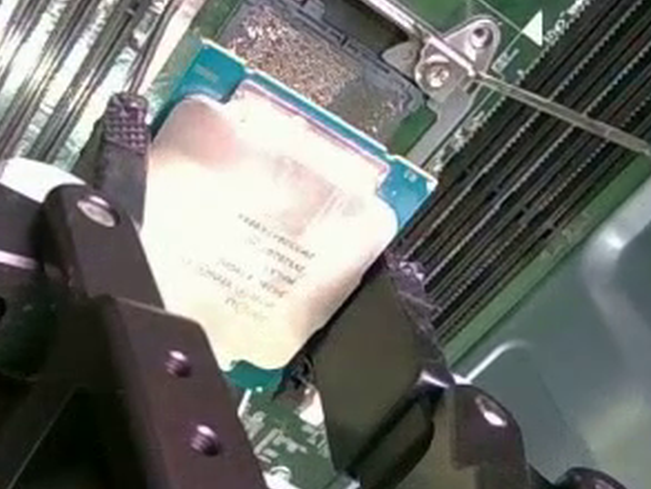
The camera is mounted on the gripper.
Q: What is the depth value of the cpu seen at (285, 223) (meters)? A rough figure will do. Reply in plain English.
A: Looking through the camera, the cpu seen at (285, 223) is about 0.15 m away.
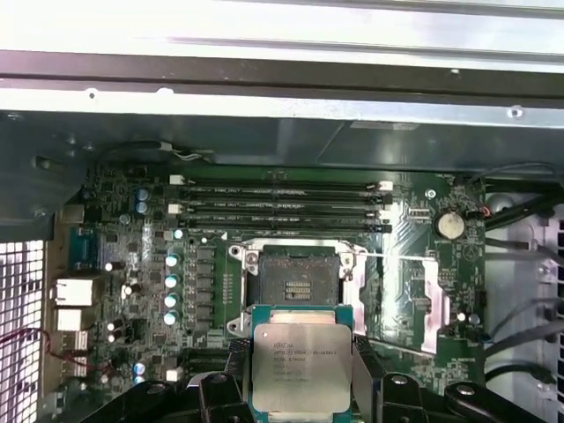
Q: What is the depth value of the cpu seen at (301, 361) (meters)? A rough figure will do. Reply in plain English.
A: Looking through the camera, the cpu seen at (301, 361) is about 0.15 m away.
